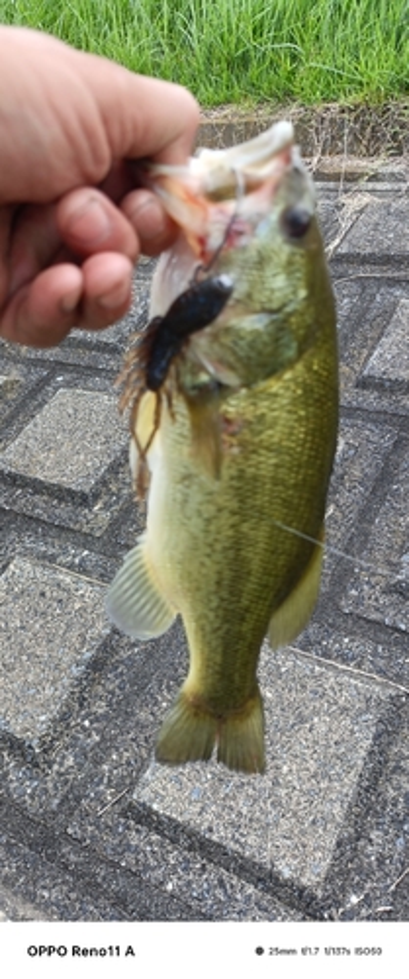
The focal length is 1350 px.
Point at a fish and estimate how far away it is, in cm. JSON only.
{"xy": [229, 439], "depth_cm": 51.7}
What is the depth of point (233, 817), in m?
0.715
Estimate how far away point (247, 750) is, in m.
0.587
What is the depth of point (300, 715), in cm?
75.5
